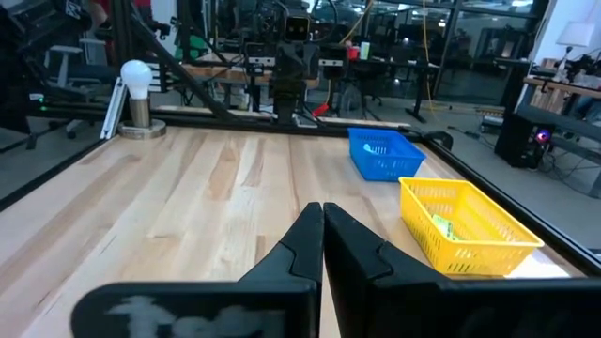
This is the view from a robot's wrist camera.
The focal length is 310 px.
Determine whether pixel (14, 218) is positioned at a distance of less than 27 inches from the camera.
yes
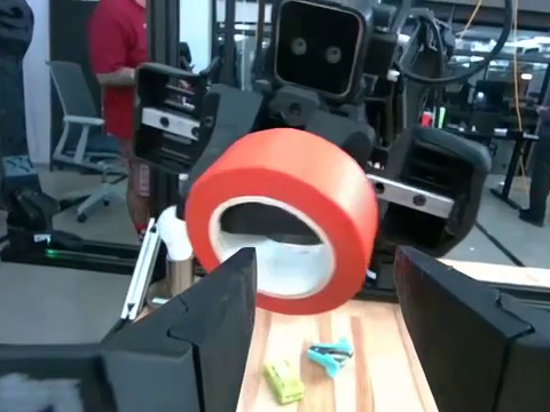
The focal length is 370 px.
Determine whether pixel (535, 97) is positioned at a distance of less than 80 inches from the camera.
no
